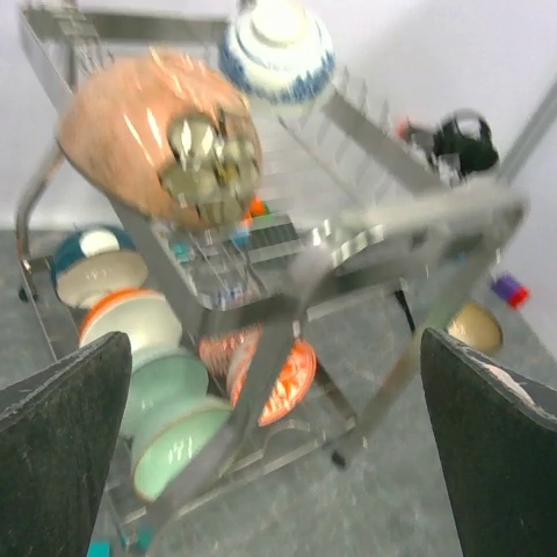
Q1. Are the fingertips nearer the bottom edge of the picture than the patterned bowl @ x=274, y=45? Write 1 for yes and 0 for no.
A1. 1

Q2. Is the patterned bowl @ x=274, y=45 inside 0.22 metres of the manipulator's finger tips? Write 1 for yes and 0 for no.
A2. 0

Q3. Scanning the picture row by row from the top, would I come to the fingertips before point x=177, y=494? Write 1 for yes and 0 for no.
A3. 1

